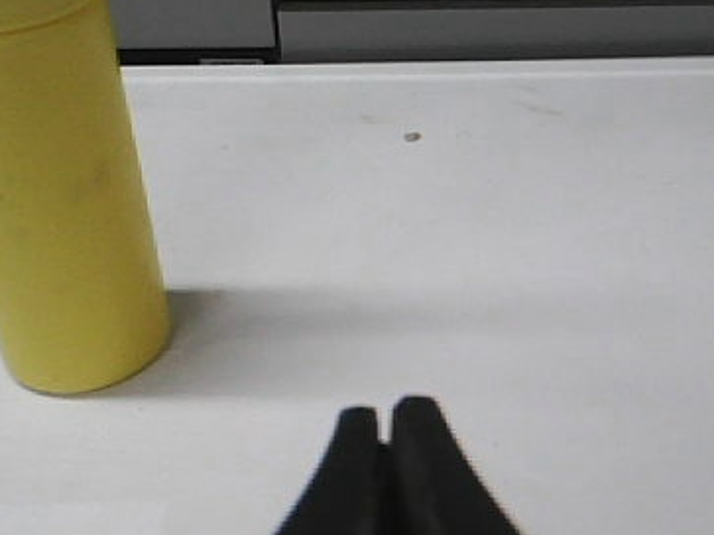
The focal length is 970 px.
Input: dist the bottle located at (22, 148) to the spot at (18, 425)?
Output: 0.108 metres
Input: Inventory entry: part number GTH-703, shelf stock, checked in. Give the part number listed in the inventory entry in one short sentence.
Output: The part number is GTH-703.
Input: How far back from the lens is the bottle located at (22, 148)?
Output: 0.301 metres
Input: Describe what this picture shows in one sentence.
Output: A yellow cylindrical object stands at the left on a whitish surface, with two dark gripper fingertips at the bottom and grey panels along the top edge.
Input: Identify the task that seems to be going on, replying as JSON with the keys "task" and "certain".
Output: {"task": "possibly approaching or handling the yellow cylinder with the gripper", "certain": false}
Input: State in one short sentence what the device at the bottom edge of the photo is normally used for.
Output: It is normally used for gripping and picking up objects.
